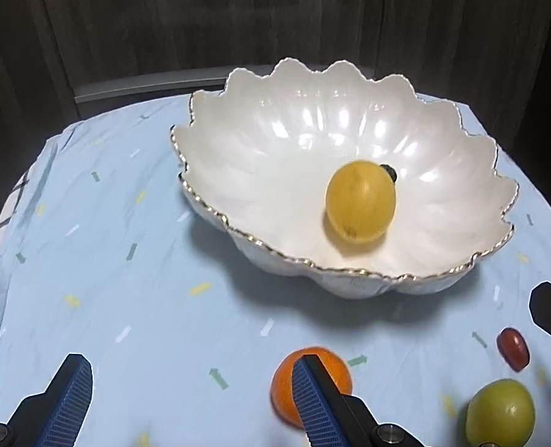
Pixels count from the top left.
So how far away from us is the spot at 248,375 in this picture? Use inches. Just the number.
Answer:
8.3
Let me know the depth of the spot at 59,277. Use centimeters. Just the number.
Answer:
24.2
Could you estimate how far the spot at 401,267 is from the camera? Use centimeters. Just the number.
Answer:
26.9
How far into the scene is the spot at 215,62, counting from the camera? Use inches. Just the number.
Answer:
24.5
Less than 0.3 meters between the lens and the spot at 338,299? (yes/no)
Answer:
Yes
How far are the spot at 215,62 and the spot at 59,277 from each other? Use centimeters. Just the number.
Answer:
50.7
